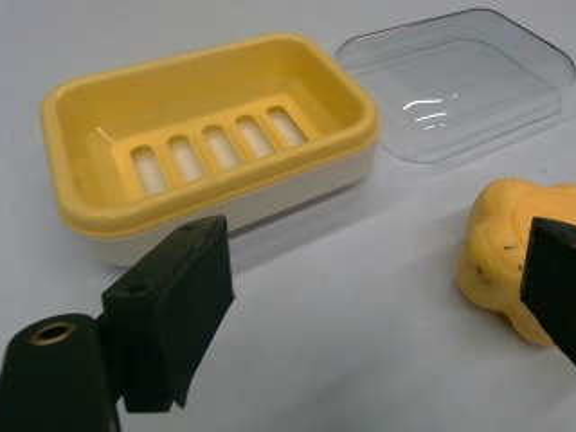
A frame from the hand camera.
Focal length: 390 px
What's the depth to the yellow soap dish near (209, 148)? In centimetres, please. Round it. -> Approximately 19 cm
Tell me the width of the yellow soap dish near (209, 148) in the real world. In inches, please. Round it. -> Approximately 5 in
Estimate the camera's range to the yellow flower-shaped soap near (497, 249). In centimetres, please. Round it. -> Approximately 13 cm
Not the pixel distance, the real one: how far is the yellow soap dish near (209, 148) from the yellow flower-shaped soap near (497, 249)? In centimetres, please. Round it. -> Approximately 14 cm
